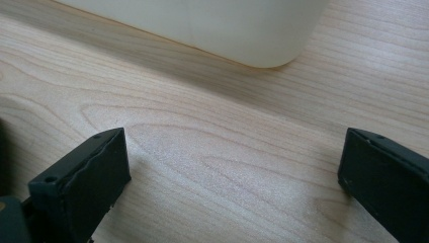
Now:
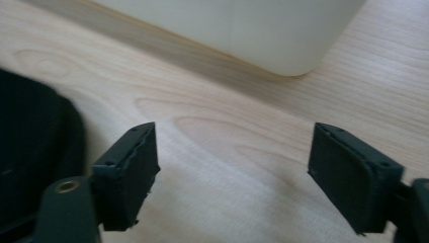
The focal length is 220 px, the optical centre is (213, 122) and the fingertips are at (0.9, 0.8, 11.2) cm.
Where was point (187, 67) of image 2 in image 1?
[146, 64]
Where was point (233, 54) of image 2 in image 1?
[199, 46]
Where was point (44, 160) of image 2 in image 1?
out of view
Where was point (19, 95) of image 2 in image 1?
out of view
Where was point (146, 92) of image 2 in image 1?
[94, 97]
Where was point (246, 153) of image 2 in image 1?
[215, 165]
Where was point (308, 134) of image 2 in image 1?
[291, 137]
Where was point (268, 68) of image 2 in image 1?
[241, 59]
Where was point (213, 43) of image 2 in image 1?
[175, 33]
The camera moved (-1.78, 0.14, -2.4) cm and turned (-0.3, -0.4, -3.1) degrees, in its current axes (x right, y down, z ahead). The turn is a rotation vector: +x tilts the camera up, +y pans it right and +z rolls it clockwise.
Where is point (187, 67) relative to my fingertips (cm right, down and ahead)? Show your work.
Same point in image 1: (146, 64)
Lens distortion: small
With the camera's turn undone = (146, 64) rotated by (0.3, 0.4, 3.1) degrees = (151, 59)
Parallax in x = 151 - 187 = -36 px
Pixels from centre = 151 - 213 = -62 px
Depth = (focal length · move right - pixels from centre · move ahead) / parallax = (220 · (-1.78) - (-62) · (-2.4)) / (-36) = (-391.6 - 148.8) / (-36) = -540.4 / (-36) = 15.0 cm
Right of the camera = (x - centre x) · depth / focal length = (187 - 213) · 15.0 / 220 = -1.8 cm
Down from the camera = (y - centre y) · depth / focal length = (67 - 122) · 15.0 / 220 = -3.8 cm
Offset = (right, down, depth) - fingertips = (-1.8, -3.8, 15.0) - (0.9, 0.8, 11.2) = (-2.7, -4.6, 3.8) cm
Is that point where the fingertips would close? no
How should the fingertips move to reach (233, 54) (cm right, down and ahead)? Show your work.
Same point in image 1: (199, 46)
Lens distortion: small
With the camera's turn undone = (199, 46) rotated by (0.3, 0.4, 3.1) degrees = (205, 44)
Parallax in x = 205 - 233 = -28 px
Pixels from centre = 205 - 213 = -8 px
Depth = (focal length · move right - pixels from centre · move ahead) / parallax = (220 · (-1.78) - (-8) · (-2.4)) / (-28) = (-391.6 - 19.2) / (-28) = -410.8 / (-28) = 14.7 cm
Right of the camera = (x - centre x) · depth / focal length = (233 - 213) · 14.7 / 220 = 1.3 cm
Down from the camera = (y - centre y) · depth / focal length = (54 - 122) · 14.7 / 220 = -4.5 cm
Offset = (right, down, depth) - fingertips = (1.3, -4.5, 14.7) - (0.9, 0.8, 11.2) = (0.4, -5.3, 3.5) cm
Is that point where the fingertips would close? no
